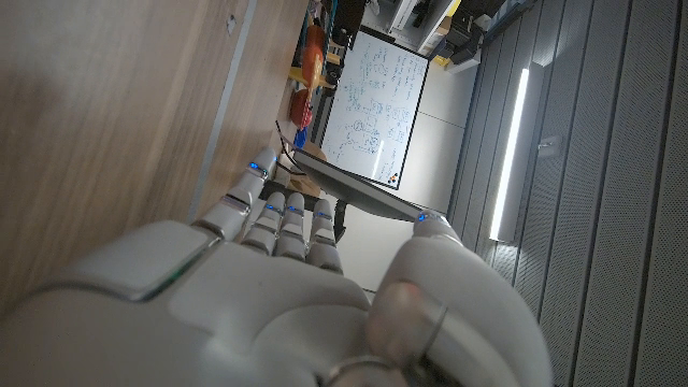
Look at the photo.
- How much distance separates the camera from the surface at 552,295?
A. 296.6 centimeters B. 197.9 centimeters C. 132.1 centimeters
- C. 132.1 centimeters
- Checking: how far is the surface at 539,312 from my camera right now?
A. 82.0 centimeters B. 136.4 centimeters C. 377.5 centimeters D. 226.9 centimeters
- B. 136.4 centimeters
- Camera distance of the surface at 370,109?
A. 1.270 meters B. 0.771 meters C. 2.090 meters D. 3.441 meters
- C. 2.090 meters
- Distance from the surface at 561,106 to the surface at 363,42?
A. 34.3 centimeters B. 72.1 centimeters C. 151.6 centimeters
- C. 151.6 centimeters
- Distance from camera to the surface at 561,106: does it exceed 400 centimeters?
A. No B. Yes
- A. No
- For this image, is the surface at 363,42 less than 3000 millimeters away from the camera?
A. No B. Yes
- B. Yes
